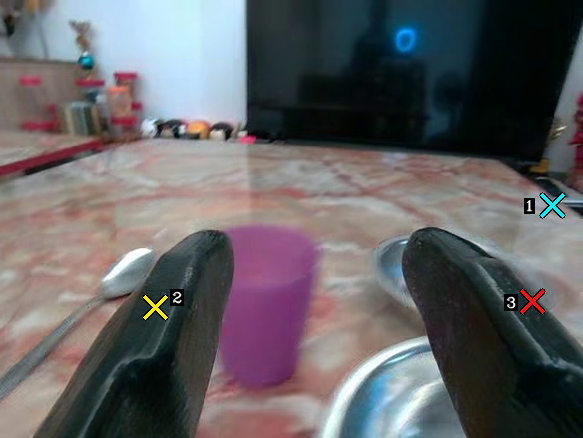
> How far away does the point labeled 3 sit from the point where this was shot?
Approximately 6.6 centimeters
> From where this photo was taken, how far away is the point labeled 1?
Approximately 55.7 centimeters
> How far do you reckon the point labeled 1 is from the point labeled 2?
Approximately 64.5 centimeters
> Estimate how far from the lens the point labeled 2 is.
Approximately 6.3 centimeters
